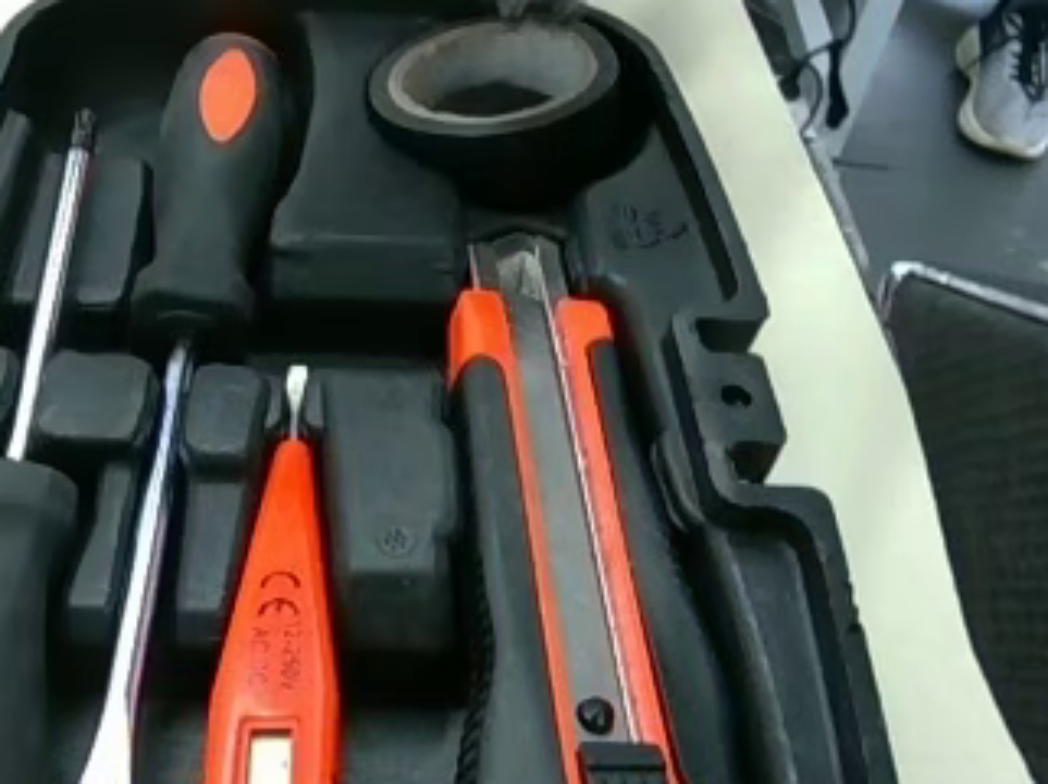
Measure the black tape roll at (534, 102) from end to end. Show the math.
Actual span ≈ 4.8 cm
Opposite edges: (396, 145), (618, 77)
Span in the image = √((618 − 396)² + (145 − 77)²) = 232 px
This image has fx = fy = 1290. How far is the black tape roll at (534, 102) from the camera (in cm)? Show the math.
Depth = focal length × actual span ÷ span in the image = 1290 × 4.8 ÷ 232 = 26.7 cm
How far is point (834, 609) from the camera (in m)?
0.18
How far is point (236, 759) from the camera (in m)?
0.16
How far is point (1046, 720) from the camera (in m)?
0.08
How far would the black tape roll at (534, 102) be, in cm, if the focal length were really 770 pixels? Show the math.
Depth = focal length × actual span ÷ span in the image = 770 × 4.8 ÷ 232 = 15.9 cm
